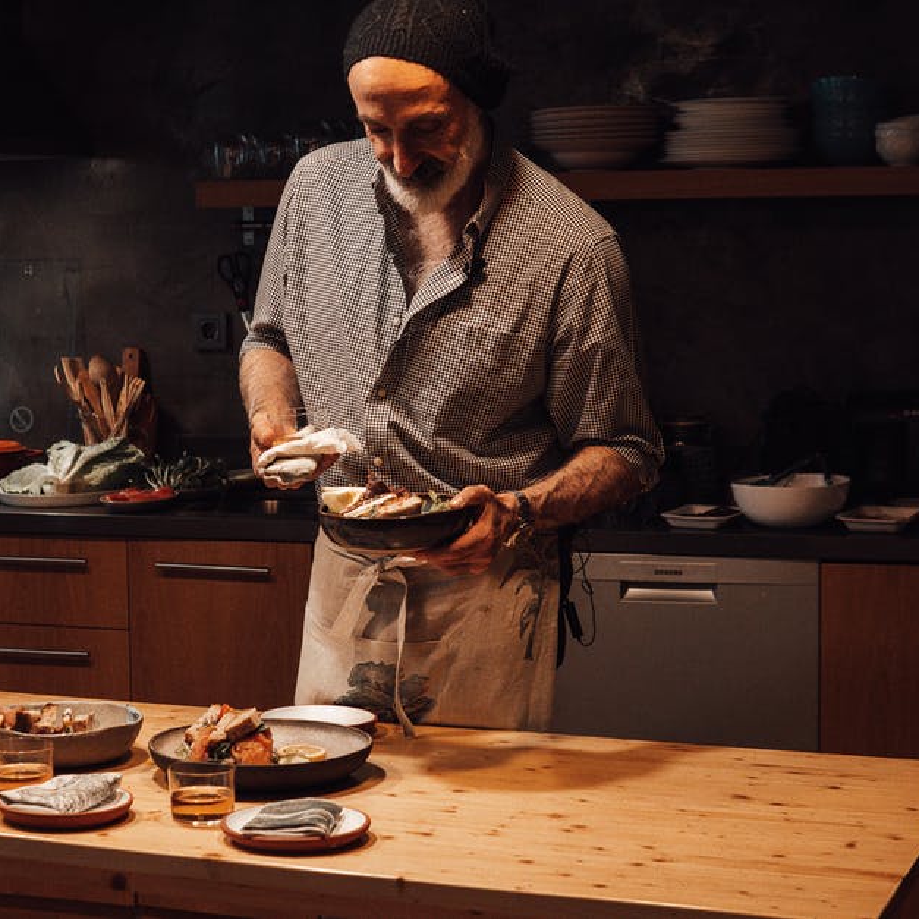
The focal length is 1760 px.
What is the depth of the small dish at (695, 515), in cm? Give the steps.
Edge pixels: (660, 515), (739, 515)
Physical span ≈ 16.8 cm
Apparent span = 739 − 660 = 79 px
Depth = focal length × physical span / apparent span = 1760 × 16.8 / 79 = 374.3 cm
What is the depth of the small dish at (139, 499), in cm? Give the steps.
Edge pixels: (100, 501), (177, 498)
Physical span ≈ 18.3 cm
Apparent span = √((177 − 100)² + (501 − 498)²) = 77 px
Depth = focal length × physical span / apparent span = 1760 × 18.3 / 77 = 418.3 cm
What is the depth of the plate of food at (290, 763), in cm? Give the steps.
Edge pixels: (151, 762), (374, 745)
Physical span ≈ 26.3 cm
Apparent span = √((374 − 151)² + (762 − 745)²) = 224 px
Depth = focal length × physical span / apparent span = 1760 × 26.3 / 224 = 206.6 cm
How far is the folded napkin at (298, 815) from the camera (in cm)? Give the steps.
Edge pixels: (245, 819), (339, 824)
Physical span ≈ 9.9 cm
Apparent span = √((339 − 245)² + (824 − 819)²) = 94 px
Depth = focal length × physical span / apparent span = 1760 × 9.9 / 94 = 185.4 cm
